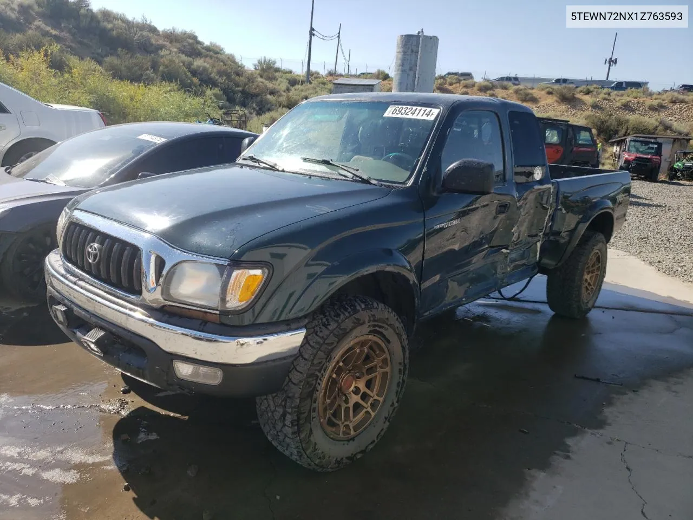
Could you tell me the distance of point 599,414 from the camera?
343 cm

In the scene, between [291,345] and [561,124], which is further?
[561,124]

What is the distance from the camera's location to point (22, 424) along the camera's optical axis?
9.44 feet

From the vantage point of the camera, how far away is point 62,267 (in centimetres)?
277

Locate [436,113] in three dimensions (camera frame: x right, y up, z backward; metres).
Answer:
(0.56, 0.91, -3.25)

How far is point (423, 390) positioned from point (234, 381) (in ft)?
5.87

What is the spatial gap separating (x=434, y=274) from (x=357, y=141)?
0.99 m

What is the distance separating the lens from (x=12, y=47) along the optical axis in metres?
20.5

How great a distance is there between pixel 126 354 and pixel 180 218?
659 mm

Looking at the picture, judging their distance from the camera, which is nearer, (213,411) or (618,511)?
(618,511)

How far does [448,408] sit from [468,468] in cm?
61

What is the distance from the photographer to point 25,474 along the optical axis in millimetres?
2486

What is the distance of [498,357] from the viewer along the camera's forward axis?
4227mm

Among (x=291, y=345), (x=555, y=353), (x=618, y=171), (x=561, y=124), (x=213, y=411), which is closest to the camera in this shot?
(x=291, y=345)

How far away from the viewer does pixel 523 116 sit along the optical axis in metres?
4.03

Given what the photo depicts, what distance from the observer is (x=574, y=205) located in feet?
14.8

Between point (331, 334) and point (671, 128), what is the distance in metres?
40.5

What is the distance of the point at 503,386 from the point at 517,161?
1.63 metres

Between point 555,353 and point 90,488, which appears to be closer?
point 90,488

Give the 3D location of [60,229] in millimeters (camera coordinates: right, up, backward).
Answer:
(-1597, 168, -2916)

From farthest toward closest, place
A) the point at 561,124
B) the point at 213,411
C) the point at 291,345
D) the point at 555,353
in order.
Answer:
the point at 561,124
the point at 555,353
the point at 213,411
the point at 291,345

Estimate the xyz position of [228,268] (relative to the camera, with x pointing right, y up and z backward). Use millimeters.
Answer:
(-481, -34, -2125)

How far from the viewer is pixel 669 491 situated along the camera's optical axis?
8.76 ft
